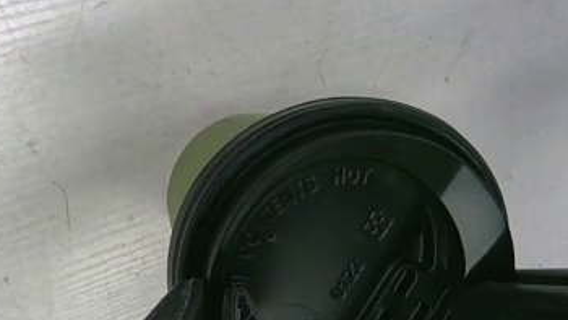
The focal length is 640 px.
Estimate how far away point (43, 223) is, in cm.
24.9
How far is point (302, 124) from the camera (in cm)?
14.9
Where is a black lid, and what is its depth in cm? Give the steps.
Location: (351, 210)
Opposite edges: (175, 226), (494, 278)
Apparent span = √((494 − 175)² + (278 − 226)²) = 323 px
Real span ≈ 8.2 cm
Distance = focal length × real span ÷ apparent span = 640 × 8.2 ÷ 323 = 16.2 cm
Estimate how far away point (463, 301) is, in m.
0.160
